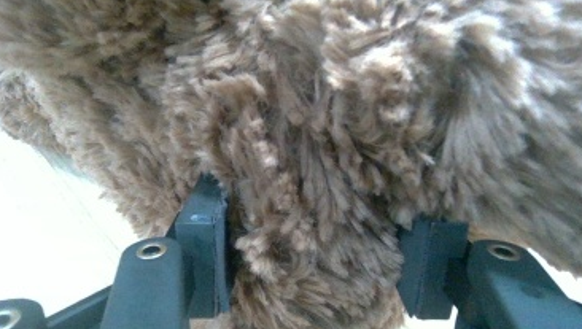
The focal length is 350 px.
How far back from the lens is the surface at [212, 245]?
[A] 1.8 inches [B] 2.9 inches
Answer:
B
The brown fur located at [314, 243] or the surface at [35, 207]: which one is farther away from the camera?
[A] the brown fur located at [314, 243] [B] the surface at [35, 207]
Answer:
B
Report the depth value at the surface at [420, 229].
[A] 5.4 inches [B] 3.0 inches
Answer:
B
